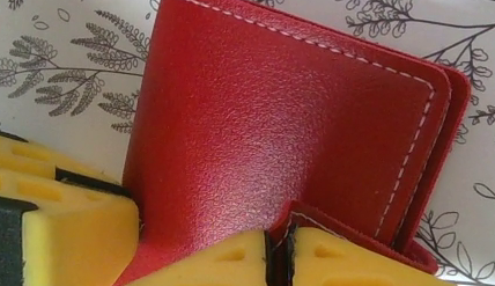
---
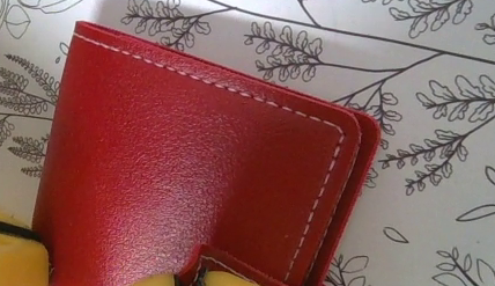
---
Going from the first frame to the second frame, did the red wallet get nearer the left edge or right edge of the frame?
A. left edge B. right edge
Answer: A
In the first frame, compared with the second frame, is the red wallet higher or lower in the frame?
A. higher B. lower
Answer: A
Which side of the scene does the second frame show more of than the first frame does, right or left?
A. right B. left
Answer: A
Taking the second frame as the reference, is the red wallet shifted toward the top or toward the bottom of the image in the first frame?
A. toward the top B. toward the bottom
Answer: A
